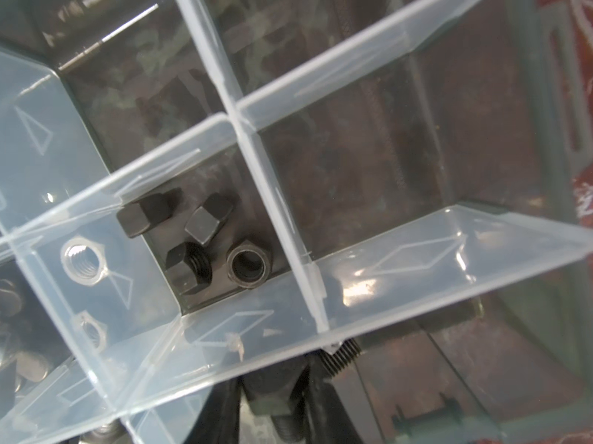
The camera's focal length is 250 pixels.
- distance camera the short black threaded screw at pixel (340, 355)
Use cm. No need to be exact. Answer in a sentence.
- From the lens, the short black threaded screw at pixel (340, 355) is about 12cm away.
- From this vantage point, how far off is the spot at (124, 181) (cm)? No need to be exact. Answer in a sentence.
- The distance from the camera to the spot at (124, 181) is 7cm.
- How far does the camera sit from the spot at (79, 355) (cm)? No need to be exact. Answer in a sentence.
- Measured from the camera, the spot at (79, 355) is 7cm away.
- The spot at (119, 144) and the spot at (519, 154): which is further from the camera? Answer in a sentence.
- Between the spot at (119, 144) and the spot at (519, 154), the one lying at greater depth is the spot at (119, 144).
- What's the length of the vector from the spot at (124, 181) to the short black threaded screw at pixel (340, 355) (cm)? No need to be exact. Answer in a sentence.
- From the spot at (124, 181) to the short black threaded screw at pixel (340, 355) it is 12cm.
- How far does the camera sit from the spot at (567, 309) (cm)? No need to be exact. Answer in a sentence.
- In this image, the depth of the spot at (567, 309) is roughly 9cm.
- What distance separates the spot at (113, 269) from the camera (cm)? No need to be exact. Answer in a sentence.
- The distance between the lens and the spot at (113, 269) is 9cm.
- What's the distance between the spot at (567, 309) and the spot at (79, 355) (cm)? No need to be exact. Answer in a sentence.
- A string stretched from the spot at (567, 309) to the spot at (79, 355) would measure 15cm.
